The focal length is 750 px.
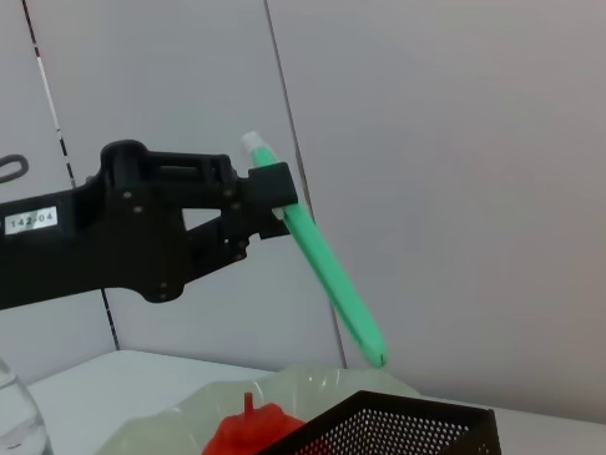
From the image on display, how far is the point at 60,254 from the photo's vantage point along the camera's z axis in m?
0.343

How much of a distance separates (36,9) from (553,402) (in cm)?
73.0

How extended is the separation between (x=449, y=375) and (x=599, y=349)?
0.133 m

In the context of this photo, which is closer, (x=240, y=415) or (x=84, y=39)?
(x=240, y=415)

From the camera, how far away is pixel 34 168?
0.927 metres

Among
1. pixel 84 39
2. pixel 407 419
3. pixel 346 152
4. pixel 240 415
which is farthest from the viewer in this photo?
pixel 84 39

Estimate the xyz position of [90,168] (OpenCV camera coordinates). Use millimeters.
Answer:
(-262, -72, 926)

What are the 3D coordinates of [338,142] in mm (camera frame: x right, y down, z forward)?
(30, -71, 634)

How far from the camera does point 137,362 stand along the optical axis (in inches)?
35.65

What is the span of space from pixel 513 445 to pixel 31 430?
11.99 inches

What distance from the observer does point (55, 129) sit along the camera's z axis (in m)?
0.947

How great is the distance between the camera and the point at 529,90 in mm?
503

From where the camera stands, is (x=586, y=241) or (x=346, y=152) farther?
(x=346, y=152)

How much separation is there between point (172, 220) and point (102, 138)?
58.2cm

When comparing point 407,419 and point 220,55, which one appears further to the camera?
point 220,55

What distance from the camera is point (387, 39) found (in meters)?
0.572

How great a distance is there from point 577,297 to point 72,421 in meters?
0.491

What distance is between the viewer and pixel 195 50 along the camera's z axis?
0.732 m

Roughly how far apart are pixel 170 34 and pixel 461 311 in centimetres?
39.7

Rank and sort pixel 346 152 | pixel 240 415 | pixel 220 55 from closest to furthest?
1. pixel 240 415
2. pixel 346 152
3. pixel 220 55

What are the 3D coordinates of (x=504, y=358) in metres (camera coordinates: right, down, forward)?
(0.151, 0.099, 0.573)

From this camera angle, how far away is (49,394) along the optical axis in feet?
2.792

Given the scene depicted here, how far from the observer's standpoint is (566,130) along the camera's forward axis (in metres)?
0.493
